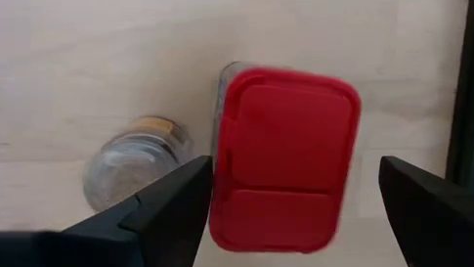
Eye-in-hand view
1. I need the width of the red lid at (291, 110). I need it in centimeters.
4.5 cm
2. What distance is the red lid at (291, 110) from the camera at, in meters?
0.103 m
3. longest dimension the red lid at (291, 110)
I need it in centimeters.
6.3 cm
